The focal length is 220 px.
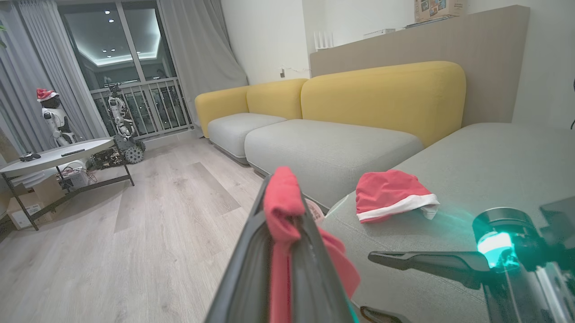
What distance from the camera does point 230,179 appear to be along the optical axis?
1861 mm

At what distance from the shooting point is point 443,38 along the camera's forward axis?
3.969 ft

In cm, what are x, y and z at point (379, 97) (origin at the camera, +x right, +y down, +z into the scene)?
(58.1, -34.9, 135.4)

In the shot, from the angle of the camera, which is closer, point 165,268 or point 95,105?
point 165,268

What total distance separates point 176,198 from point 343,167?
1340mm

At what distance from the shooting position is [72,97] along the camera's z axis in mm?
2808

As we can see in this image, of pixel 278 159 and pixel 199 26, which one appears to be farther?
pixel 199 26

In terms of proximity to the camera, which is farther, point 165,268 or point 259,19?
point 259,19

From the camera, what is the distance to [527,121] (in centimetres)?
108.2

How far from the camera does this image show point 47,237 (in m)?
1.380

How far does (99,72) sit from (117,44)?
0.509 meters

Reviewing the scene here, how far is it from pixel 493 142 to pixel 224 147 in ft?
7.162

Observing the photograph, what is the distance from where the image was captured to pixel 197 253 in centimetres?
107.0

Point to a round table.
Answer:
(53, 154)

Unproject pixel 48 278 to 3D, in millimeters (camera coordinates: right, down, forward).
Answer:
(-1193, 631, 1019)

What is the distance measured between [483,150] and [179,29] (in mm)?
4003

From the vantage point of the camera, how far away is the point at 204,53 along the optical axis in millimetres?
3535

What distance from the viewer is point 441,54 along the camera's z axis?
4.072 feet
